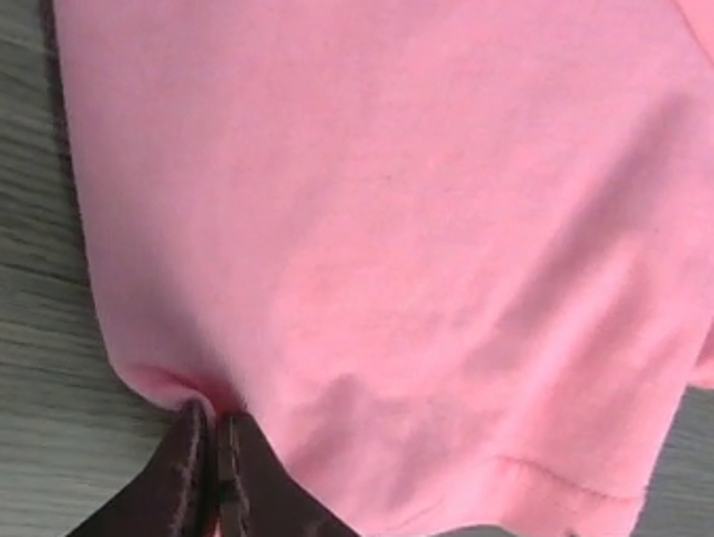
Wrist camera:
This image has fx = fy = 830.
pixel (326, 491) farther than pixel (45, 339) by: 3.9 centimetres
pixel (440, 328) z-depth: 17.0 centimetres
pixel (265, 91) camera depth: 12.7 centimetres
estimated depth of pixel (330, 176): 14.1 centimetres
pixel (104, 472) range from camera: 15.0 centimetres
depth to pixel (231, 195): 13.2 centimetres
